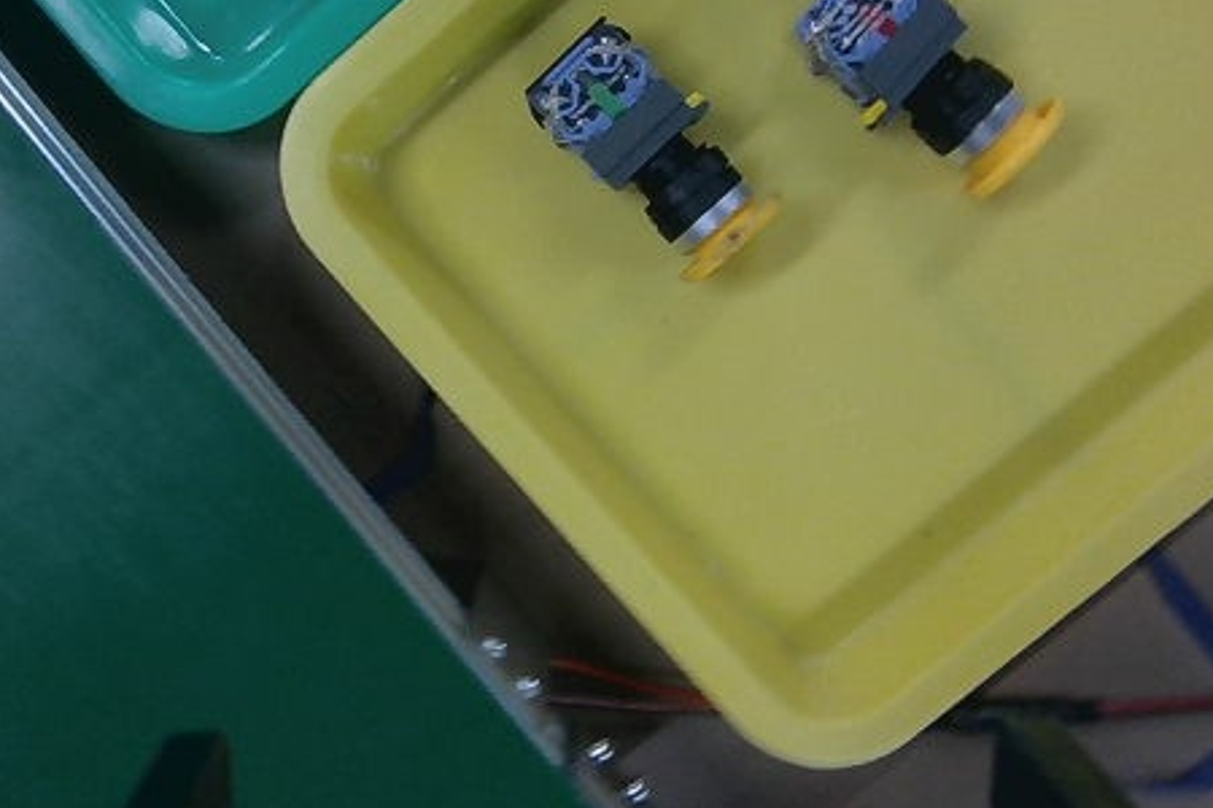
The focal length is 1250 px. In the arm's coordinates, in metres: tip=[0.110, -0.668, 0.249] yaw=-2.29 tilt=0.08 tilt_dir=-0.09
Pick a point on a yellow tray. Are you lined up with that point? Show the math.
Yellow tray: at (1155, 332)
Spot straight below the gripper: (588, 476)
Gap right in the picture ≈ 0.174 m
Gap up in the picture ≈ 0.039 m
Picture right, in the arm's axes = (cos(yaw), sin(yaw)) = (cos(-2.29), sin(-2.29)) = (-0.659, -0.752)
Picture up, in the arm's axes = (-sin(yaw), cos(yaw)) = (0.752, -0.659)
Move = gap right × picture right + gap up × picture up = 0.174 × (-0.659, -0.752) + 0.039 × (0.752, -0.659) = (-0.085, -0.157) m
Goal = tip + move = (0.110, -0.668) + (-0.085, -0.157) = (0.025, -0.825) m
Length of the move = √((-0.085)² + (-0.157)²) = 0.179 m
Lined up (within 0.02 m)? 0.179 ≥ 0.02, so no
